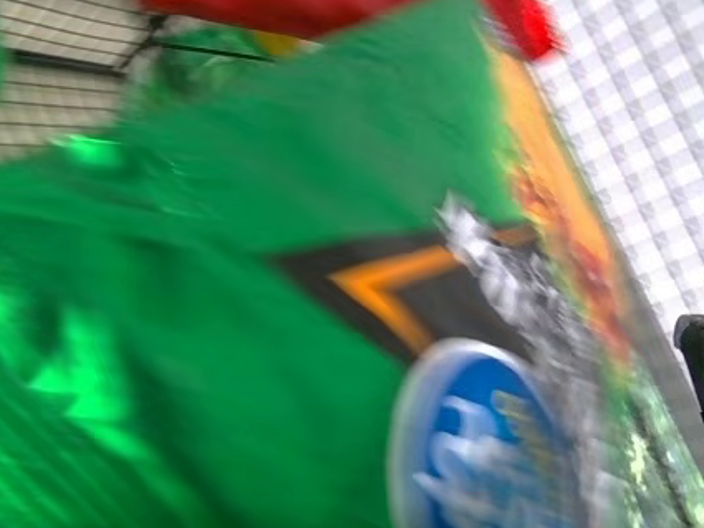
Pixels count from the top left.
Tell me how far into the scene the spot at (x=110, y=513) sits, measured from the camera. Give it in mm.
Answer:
57 millimeters
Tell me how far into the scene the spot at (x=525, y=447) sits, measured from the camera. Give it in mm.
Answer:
94 millimeters
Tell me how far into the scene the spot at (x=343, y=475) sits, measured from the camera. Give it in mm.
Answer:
70 millimeters
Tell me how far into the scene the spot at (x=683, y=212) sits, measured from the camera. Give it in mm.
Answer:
558 millimeters
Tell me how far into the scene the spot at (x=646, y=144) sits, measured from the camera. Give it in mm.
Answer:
554 millimeters
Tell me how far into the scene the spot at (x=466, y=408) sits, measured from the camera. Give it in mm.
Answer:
86 millimeters
